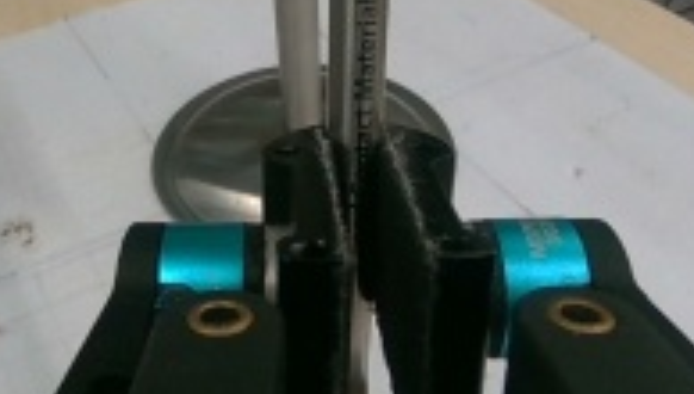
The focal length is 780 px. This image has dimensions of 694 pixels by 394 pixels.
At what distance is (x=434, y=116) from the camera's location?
40.0 cm

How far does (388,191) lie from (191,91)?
1.128ft

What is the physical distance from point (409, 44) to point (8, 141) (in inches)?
9.09

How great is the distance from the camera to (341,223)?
8.6 centimetres

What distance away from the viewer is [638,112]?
1.337ft

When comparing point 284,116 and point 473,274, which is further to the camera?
point 284,116

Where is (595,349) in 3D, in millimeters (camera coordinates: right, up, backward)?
(21, -13, -68)

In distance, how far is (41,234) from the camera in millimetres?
342

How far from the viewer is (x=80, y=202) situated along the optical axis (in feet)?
1.17

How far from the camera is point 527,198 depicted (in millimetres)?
361

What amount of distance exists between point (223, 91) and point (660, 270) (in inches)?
8.93

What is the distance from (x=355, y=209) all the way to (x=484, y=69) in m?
0.35

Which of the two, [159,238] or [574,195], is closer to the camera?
[159,238]

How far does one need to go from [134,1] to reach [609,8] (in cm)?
30.8

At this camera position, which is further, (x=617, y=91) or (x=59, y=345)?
(x=617, y=91)

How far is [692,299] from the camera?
31.9cm

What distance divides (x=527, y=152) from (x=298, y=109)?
0.369ft

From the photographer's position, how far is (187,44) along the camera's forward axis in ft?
1.50

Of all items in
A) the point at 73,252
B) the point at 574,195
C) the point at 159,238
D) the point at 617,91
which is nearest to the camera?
the point at 159,238

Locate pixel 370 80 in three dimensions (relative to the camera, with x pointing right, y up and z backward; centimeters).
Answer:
(0.3, 1.5, -10.1)

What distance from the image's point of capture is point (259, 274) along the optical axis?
85 mm

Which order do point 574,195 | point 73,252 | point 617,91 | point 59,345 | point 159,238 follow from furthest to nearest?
point 617,91
point 574,195
point 73,252
point 59,345
point 159,238

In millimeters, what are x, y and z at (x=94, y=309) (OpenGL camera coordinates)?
(-103, -46, -312)
